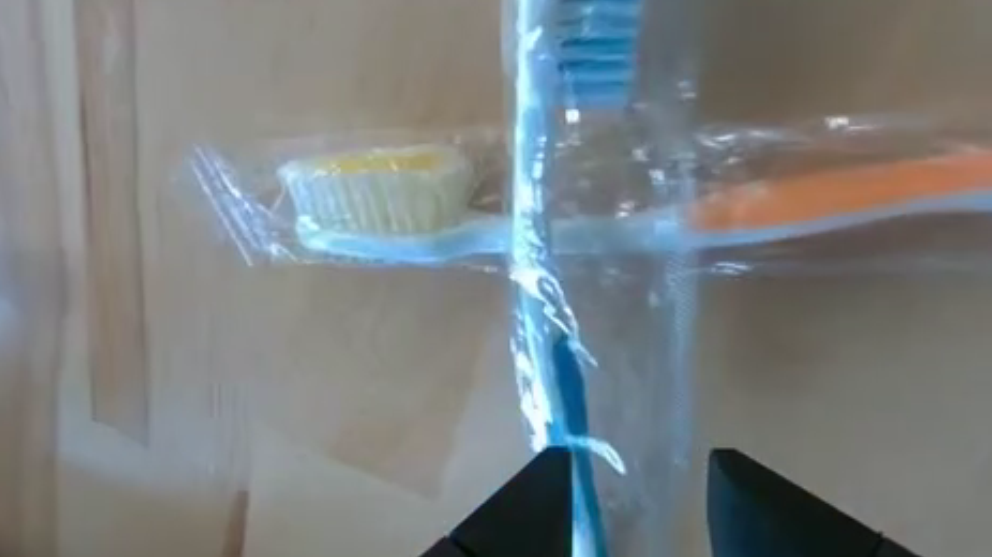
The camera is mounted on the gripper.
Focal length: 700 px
- If this photo were flipped vertically, top to bottom, would the orange brush seen at (907, 176) be on the left or right side of the blue brush seen at (564, 380)?
- right
- If I nudge the blue brush seen at (564, 380) closer to the orange brush seen at (907, 176), which way does it travel in the photo, left or right?
- right
- If a printer prints this photo starting from its top edge, which of the blue brush seen at (564, 380) or the orange brush seen at (907, 176) gets printed first?
- the orange brush
- When handing tools across in bottom-to-top image order, which of the orange brush seen at (907, 176) or the blue brush seen at (564, 380) passes over first?
- the blue brush
